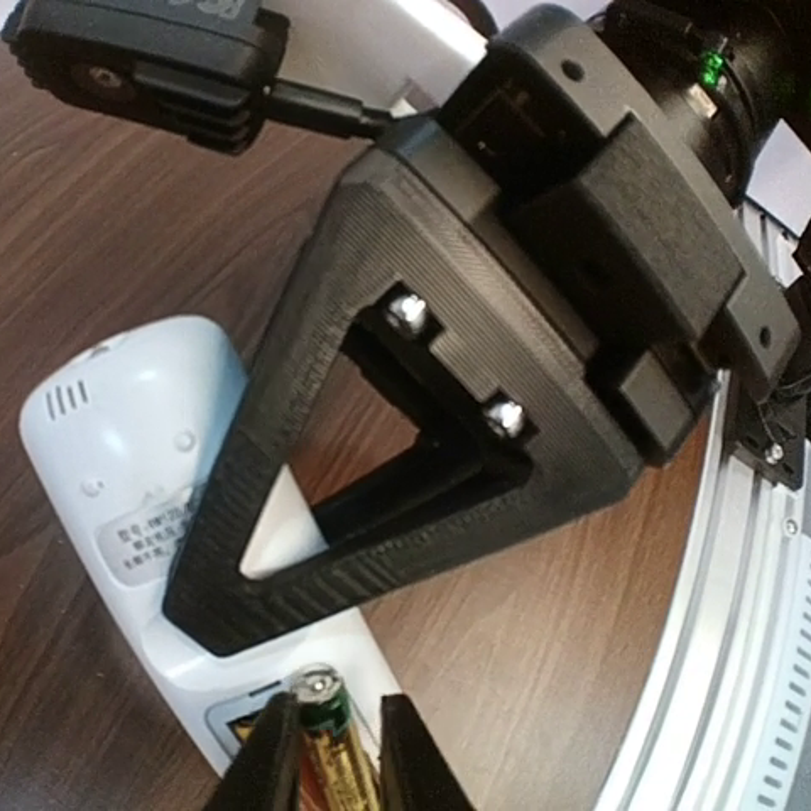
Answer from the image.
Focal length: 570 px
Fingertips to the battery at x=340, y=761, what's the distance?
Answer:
Looks like 1.4 cm.
